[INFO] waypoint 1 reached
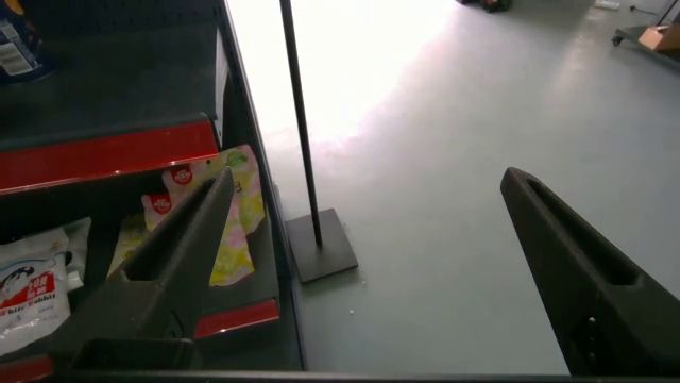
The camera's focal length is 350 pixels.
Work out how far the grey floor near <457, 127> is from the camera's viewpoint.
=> 1.89 meters.
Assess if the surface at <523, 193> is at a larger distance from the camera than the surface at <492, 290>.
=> No.
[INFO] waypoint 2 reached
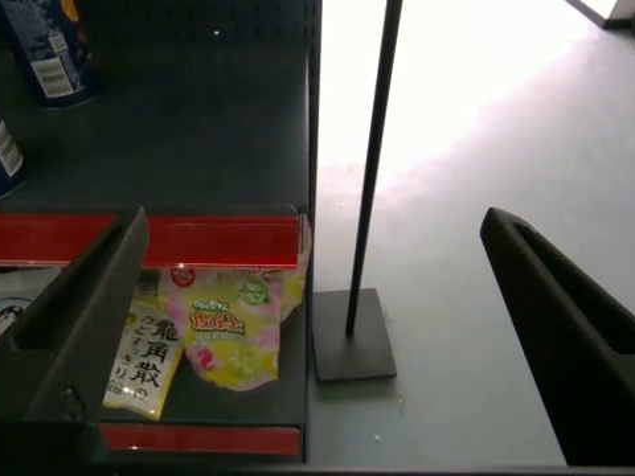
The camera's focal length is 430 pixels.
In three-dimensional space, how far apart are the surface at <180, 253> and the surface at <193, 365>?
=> 0.38 meters.
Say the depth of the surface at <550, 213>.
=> 1.73 meters.
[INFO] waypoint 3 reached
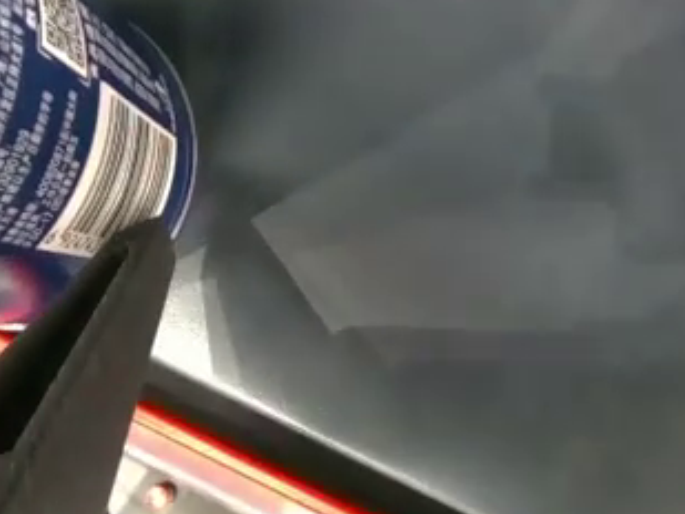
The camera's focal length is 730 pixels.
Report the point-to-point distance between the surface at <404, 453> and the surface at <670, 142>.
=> 0.08 meters.
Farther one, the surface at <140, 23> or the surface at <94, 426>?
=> The surface at <140, 23>.
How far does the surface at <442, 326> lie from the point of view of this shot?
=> 0.14 meters.
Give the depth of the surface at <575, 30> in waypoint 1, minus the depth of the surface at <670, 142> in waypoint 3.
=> 2.47 meters.
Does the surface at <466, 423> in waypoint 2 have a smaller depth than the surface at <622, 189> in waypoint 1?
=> Yes.
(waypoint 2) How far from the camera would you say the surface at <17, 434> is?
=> 0.06 meters.
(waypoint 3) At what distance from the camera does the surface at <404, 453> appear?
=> 0.14 meters.
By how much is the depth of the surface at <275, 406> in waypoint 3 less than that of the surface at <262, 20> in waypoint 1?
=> 2.50 meters.
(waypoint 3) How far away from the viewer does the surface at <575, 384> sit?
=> 0.14 meters.
